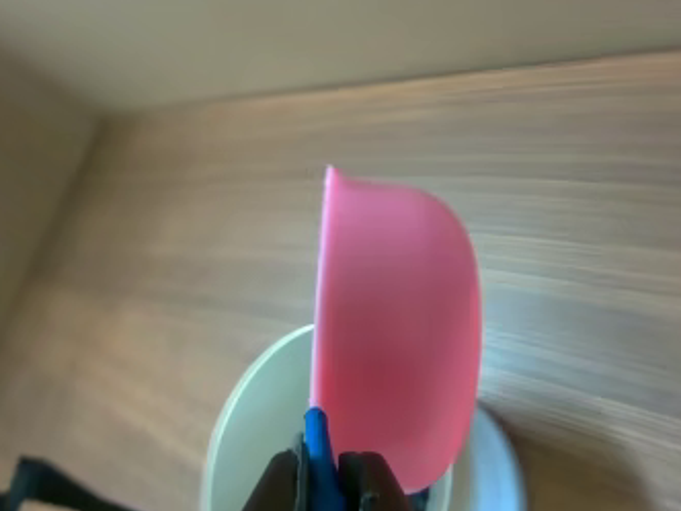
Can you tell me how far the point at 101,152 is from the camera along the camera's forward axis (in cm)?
98.1

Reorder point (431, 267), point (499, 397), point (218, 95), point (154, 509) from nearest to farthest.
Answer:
point (431, 267), point (499, 397), point (154, 509), point (218, 95)

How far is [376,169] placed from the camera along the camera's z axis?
0.57 meters

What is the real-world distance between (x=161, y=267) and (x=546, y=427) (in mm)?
481

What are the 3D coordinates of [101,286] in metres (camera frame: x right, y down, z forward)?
(-0.294, 0.038, 0.815)

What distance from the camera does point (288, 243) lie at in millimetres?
611

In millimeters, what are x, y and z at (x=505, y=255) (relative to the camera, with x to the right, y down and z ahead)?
(112, 0, 452)

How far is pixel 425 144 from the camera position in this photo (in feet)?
1.78

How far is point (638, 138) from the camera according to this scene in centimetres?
42.2

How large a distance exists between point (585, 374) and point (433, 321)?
0.29 m

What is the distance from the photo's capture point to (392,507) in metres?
0.07

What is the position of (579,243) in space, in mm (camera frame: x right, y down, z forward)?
(151, -8, 420)

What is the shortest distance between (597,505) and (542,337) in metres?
0.10

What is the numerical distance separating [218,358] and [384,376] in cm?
50.6

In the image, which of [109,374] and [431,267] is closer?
[431,267]

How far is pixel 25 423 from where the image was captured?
2.640 feet

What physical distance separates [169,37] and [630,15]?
0.46m

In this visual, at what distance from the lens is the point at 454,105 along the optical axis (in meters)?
0.54

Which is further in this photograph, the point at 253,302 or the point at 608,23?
the point at 253,302

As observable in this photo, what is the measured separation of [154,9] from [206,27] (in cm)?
5.5

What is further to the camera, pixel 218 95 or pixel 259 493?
pixel 218 95

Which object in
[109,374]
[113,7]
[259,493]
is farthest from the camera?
[109,374]

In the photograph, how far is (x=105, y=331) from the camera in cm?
76.8
